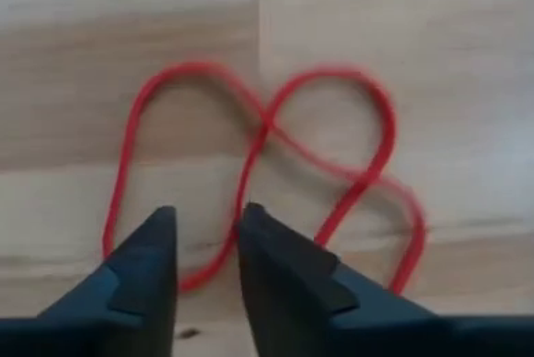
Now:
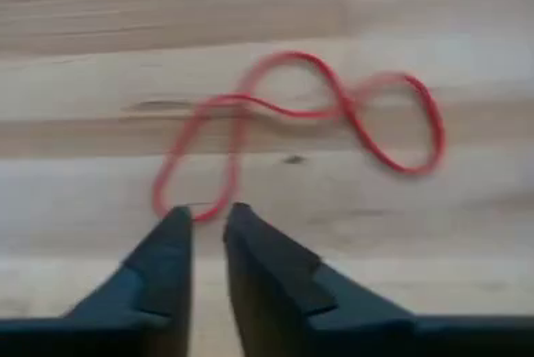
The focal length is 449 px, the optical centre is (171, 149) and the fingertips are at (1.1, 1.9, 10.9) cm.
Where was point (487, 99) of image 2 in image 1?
[464, 243]
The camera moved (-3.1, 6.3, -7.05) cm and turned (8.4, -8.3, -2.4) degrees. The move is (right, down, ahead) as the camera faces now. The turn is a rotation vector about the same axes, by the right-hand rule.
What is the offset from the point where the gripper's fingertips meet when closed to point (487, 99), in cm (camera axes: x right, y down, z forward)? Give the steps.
Match in image 1: (464, 243)
Lens distortion: small
Without the rotation = (464, 243) rotated by (-8.4, 8.3, 2.4) degrees = (579, 347)
Shift in y = 347 − 99 = 248 px
Pixels from centre = 347 − 149 = 198 px
Depth = (focal length × move down − pixels from centre × move ahead) / shift = (449 × 6.3 − 198 × (-7.05)) / 248 = (2828.7 − (-1395.9)) / 248 = 4224.6 / 248 = 17.0 cm
Right of the camera ≈ 12.1 cm
Down from the camera ≈ -1.9 cm
From the fingertips = (right, down, depth) − fingertips = (12.1, -1.9, 17.0) − (1.1, 1.9, 10.9) = (11.0, -3.8, 6.1) cm
Would closing now pinch that exact spot? no
